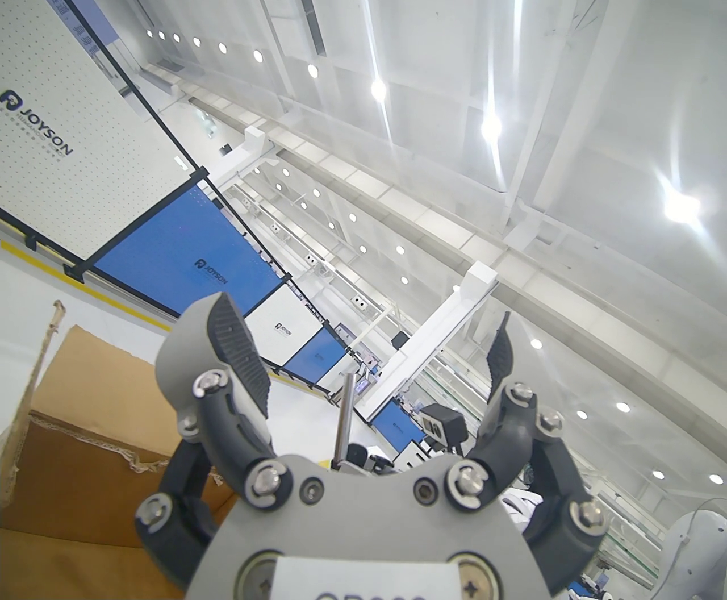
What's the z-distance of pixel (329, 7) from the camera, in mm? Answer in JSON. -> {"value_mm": 7395}
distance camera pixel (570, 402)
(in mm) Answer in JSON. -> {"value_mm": 9155}
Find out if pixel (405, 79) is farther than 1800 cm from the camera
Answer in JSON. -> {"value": false}
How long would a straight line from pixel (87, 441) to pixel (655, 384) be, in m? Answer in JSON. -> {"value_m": 10.232}
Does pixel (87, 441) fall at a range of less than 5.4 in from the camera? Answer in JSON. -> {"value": false}
